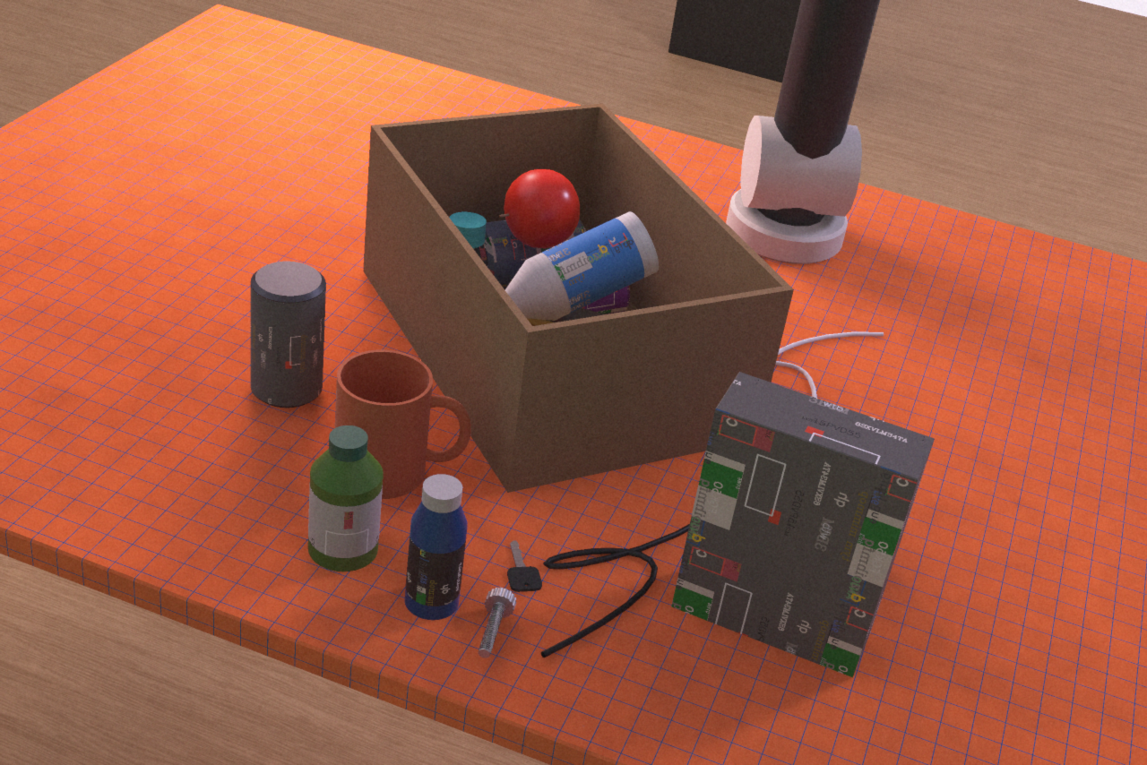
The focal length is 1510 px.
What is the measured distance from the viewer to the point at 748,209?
1739 mm

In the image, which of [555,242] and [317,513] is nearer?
[317,513]

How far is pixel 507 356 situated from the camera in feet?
4.181

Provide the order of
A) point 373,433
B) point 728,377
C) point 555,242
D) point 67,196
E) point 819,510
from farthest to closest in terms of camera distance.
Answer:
point 67,196 → point 555,242 → point 728,377 → point 373,433 → point 819,510

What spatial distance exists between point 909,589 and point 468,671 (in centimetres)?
39.5

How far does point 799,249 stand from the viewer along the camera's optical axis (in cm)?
170.5

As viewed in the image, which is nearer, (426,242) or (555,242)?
(426,242)

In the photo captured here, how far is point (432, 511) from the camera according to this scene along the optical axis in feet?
3.719

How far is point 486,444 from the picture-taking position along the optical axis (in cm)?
135.3

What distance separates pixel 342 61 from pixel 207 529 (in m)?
0.950

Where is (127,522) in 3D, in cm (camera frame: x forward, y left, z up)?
(123.3, 36.5, -11.5)

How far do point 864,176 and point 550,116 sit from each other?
2.592 metres

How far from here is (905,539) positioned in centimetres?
134.0

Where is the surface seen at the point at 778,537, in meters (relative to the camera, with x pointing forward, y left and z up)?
(1.151, -0.156, -0.118)

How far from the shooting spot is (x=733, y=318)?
132.4 cm

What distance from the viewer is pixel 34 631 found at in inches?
92.57

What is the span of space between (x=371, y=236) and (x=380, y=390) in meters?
0.277
